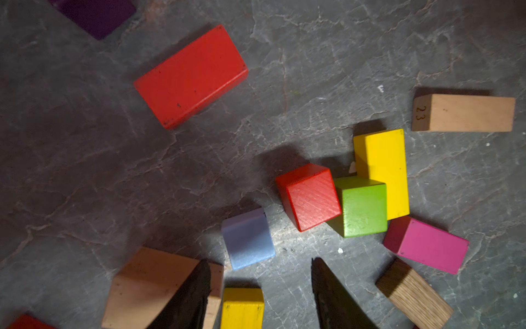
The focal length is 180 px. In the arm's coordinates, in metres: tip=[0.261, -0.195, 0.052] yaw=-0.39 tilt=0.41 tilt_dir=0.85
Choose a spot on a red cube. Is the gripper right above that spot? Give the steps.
Red cube: at (310, 196)
Spot straight below the gripper: (255, 241)
Error right in the image ≈ 0.032 m
Error up in the image ≈ 0.030 m
Image right, in the arm's axes = (cos(yaw), sin(yaw)) = (cos(-0.39), sin(-0.39)) = (0.925, -0.380)
Image up, in the arm's axes = (-sin(yaw), cos(yaw)) = (0.380, 0.925)
Move = error right × image right + error up × image up = 0.032 × (0.925, -0.380) + 0.030 × (0.380, 0.925) = (0.041, 0.016) m
New position = tip + move = (0.261, -0.195) + (0.041, 0.016) = (0.302, -0.179) m
Length of the move = √(0.041² + 0.016²) = 0.044 m
Lined up (within 0.02 m)? 0.044 ≥ 0.02, so no
